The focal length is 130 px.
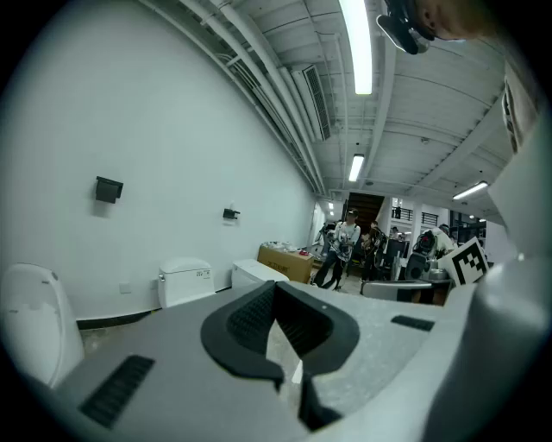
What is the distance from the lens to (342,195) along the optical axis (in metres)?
4.301

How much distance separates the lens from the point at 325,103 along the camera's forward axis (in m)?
1.334

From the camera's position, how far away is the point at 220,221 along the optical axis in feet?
4.444

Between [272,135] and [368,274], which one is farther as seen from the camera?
[368,274]

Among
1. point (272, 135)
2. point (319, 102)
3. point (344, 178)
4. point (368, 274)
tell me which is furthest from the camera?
point (344, 178)

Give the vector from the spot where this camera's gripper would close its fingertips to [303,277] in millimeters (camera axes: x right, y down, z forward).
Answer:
(392, 801, 1644)

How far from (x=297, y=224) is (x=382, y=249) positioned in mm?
2349

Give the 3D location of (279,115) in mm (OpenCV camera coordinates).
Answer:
(53, -1520, 1619)

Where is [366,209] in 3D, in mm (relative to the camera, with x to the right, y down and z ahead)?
(3201, -318, 4041)

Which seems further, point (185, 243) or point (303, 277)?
point (303, 277)

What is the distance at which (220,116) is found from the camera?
42.29 inches

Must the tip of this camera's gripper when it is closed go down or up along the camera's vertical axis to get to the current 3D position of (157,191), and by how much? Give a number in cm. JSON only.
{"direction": "up", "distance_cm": 25.7}

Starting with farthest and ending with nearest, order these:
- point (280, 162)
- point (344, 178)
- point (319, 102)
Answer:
point (344, 178)
point (280, 162)
point (319, 102)

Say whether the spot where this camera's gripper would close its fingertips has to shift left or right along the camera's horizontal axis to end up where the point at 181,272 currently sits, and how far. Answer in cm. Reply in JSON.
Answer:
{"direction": "left", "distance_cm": 65.2}

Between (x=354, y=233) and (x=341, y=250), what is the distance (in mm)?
392

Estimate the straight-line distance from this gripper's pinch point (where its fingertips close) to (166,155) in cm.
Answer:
119.3

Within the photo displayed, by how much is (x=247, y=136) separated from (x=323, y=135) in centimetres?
127.4

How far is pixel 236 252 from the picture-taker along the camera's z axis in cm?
165.5

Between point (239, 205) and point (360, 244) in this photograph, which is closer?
point (239, 205)

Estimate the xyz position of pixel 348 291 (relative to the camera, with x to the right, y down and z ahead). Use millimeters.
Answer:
(1533, 1546, 2326)

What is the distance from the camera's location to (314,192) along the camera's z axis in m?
4.539

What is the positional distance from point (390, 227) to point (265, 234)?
3.932 metres

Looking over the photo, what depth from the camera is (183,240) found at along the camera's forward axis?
100.7cm

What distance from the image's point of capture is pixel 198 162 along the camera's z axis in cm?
102.1

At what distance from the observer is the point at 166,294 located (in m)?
0.623

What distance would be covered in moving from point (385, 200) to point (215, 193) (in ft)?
16.374

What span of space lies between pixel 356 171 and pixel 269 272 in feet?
8.842
